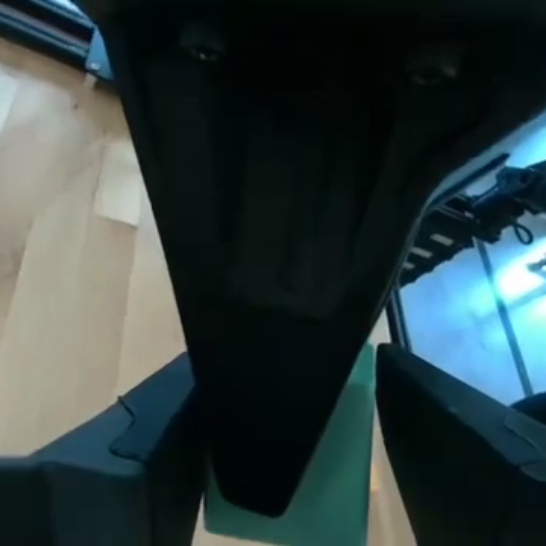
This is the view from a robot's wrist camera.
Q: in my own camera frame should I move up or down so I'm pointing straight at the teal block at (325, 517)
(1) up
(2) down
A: 2
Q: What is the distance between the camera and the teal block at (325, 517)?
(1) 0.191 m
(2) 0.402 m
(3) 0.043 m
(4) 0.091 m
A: 4
